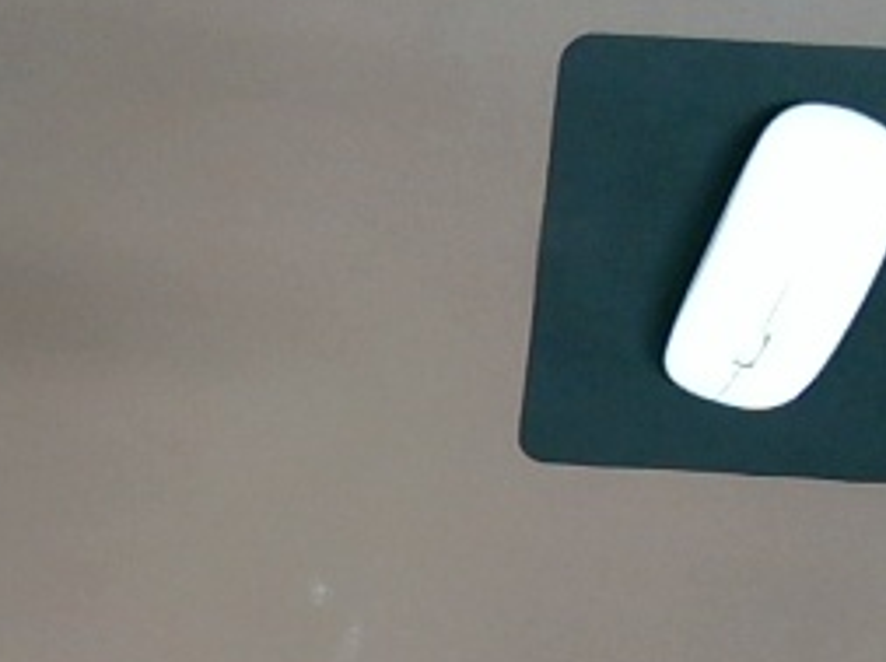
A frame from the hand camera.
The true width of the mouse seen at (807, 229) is 5.9 cm.
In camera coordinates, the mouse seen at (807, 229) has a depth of 46.7 cm.
